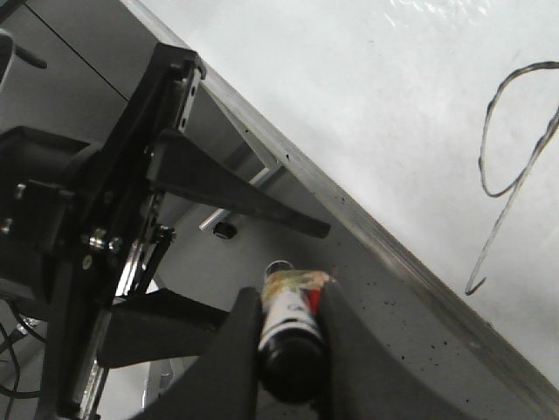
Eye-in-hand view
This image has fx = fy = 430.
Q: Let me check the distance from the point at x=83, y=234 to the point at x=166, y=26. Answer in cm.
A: 35.8
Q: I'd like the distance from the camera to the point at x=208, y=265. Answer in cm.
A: 137.1
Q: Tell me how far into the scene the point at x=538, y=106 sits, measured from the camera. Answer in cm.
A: 18.6
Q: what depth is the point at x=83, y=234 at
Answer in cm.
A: 15.3
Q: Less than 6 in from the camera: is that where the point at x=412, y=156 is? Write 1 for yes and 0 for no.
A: 0
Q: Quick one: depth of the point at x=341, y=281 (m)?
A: 1.199
